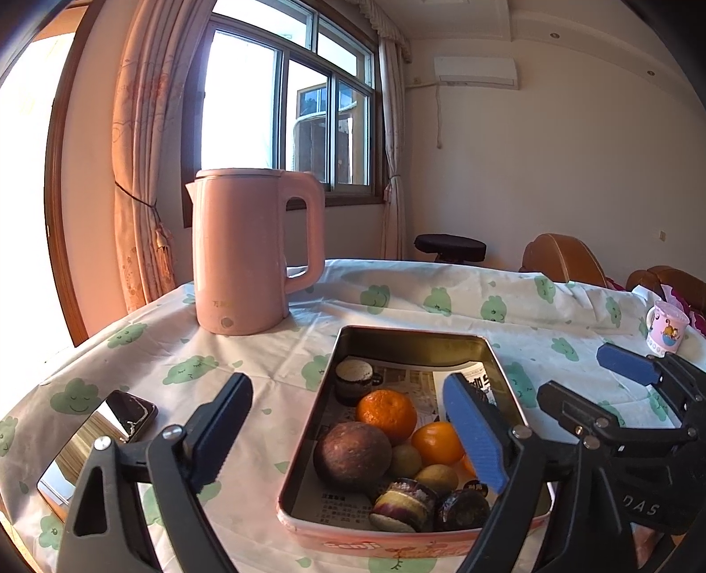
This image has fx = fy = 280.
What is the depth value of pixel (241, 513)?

116 mm.

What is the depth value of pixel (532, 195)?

1957 mm.

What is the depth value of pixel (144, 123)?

540 mm.

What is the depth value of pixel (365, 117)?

2036 mm.

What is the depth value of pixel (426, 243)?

2052 mm.

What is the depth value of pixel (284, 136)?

1297 mm.

